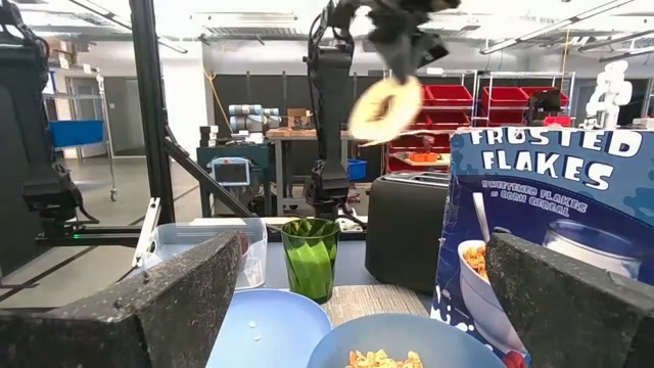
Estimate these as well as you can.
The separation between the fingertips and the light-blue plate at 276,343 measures 0.345 m.
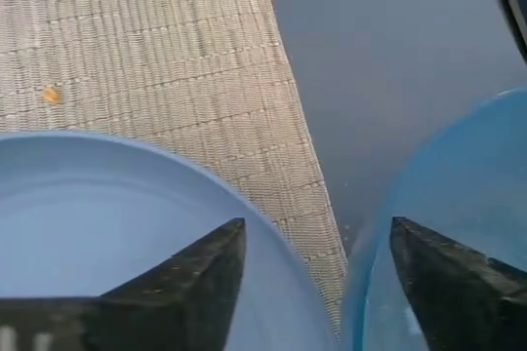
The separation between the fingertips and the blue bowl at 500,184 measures 0.084 m.
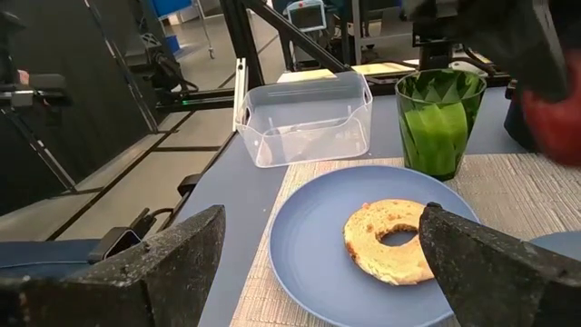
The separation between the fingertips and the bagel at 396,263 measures 0.167 m.
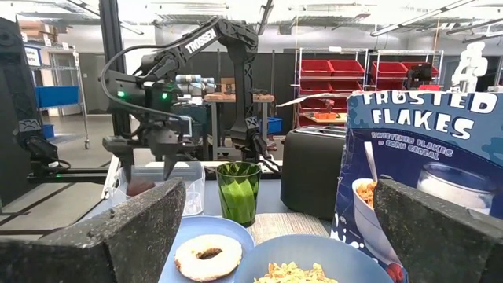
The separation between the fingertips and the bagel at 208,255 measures 0.319 m.
